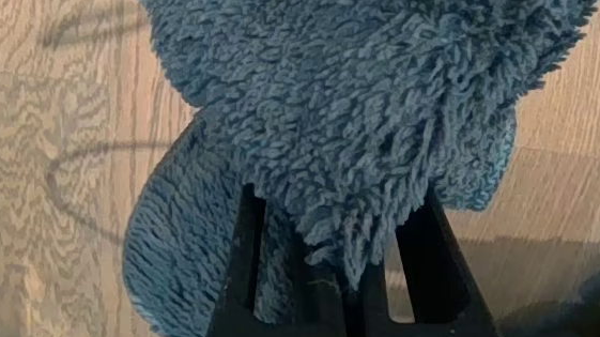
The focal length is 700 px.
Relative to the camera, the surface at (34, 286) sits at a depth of 597 mm.
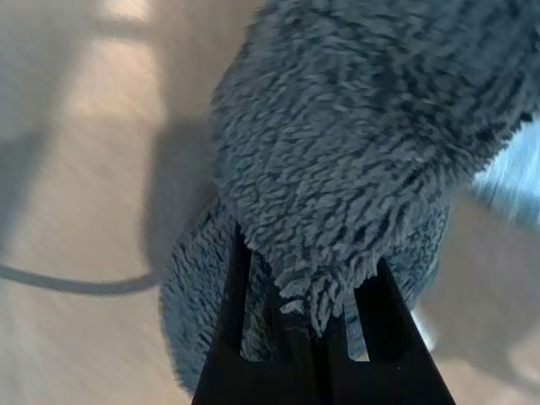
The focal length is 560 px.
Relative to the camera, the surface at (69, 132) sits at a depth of 180 mm.
